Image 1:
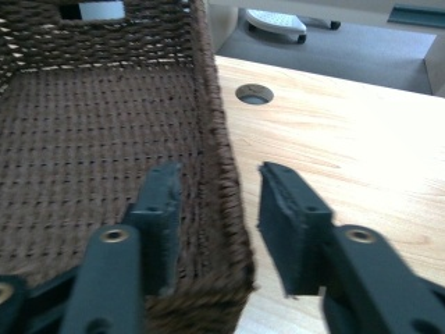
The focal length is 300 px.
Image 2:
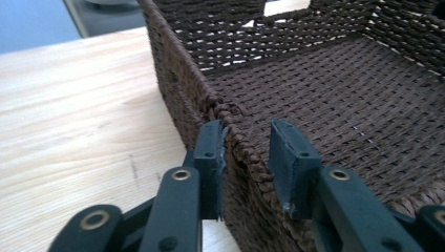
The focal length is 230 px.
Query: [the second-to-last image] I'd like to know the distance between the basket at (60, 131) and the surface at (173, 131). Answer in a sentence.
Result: The 3D distance between the basket at (60, 131) and the surface at (173, 131) comes to 12 cm.
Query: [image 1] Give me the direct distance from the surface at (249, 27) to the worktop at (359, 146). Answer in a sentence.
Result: The distance from the surface at (249, 27) to the worktop at (359, 146) is 183 cm.
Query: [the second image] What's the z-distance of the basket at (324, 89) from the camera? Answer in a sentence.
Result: The basket at (324, 89) lies at roughly 29 cm from the camera.
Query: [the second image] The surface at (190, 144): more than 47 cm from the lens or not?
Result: no
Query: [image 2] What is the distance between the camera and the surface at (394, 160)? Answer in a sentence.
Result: Seen from the camera, the surface at (394, 160) lies at a depth of 23 cm.
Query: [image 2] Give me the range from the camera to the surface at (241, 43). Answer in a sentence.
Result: The surface at (241, 43) appears at a camera distance of 30 cm.
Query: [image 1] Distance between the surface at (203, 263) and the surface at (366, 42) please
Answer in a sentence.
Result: The vector from the surface at (203, 263) to the surface at (366, 42) has a length of 200 cm.
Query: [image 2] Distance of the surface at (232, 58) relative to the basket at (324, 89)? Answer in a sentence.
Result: Between the basket at (324, 89) and the surface at (232, 58), the distance is 13 cm.
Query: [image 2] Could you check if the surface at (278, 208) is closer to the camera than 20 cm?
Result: yes
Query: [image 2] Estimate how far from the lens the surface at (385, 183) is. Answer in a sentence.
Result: The estimated depth of the surface at (385, 183) from the camera is 22 cm.
